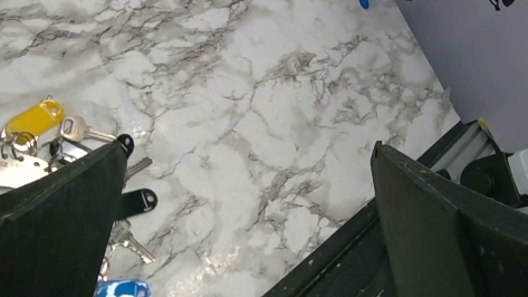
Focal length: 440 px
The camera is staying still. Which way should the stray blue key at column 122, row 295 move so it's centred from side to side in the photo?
right
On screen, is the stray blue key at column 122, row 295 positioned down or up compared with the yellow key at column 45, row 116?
down
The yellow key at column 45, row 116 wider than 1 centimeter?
yes
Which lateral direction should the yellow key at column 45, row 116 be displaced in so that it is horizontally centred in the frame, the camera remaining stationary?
right
